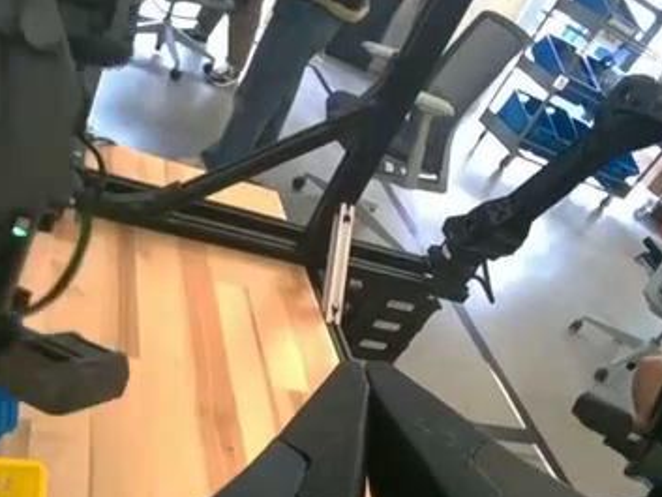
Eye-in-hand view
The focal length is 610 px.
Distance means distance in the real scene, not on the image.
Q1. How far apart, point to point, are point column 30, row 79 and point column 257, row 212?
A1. 0.6 meters

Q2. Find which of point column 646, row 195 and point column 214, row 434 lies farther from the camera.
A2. point column 646, row 195

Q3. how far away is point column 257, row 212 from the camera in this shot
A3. 0.8 meters

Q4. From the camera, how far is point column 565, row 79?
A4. 4.8 meters

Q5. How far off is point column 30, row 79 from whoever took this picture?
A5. 0.2 meters

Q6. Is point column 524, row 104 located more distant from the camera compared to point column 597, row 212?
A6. no

